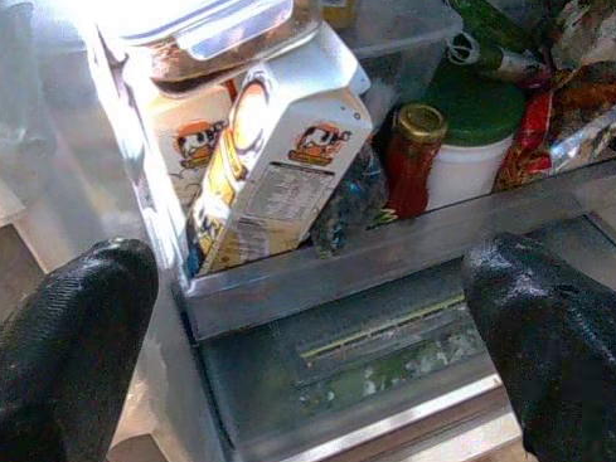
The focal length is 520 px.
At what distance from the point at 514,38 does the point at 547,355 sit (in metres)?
0.421

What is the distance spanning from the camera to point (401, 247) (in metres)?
0.467

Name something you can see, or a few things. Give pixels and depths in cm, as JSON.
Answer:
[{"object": "milk carton", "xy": [273, 165], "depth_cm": 33.3}, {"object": "red jar", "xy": [417, 157], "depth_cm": 39.8}, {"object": "green-lidded tub", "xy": [475, 125], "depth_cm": 41.2}]

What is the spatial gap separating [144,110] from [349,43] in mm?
152

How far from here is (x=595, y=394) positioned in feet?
0.218

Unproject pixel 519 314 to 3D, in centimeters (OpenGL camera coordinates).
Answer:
(3.3, -1.3, -8.3)

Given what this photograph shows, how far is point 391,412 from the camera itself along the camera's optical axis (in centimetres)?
45.3

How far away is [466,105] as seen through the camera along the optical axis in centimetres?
41.9

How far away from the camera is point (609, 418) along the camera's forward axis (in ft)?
0.211

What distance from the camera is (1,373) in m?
0.059

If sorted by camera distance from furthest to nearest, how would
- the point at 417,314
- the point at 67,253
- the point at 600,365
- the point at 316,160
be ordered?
the point at 417,314 > the point at 316,160 > the point at 67,253 > the point at 600,365

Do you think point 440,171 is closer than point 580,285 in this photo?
No

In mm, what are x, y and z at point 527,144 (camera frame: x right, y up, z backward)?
(179, 71, -431)

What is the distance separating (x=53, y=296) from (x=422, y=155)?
1.158ft

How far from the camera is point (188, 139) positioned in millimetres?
393

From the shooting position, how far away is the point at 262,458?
1.384 feet

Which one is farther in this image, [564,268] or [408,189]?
[408,189]

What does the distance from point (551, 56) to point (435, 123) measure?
0.140 metres
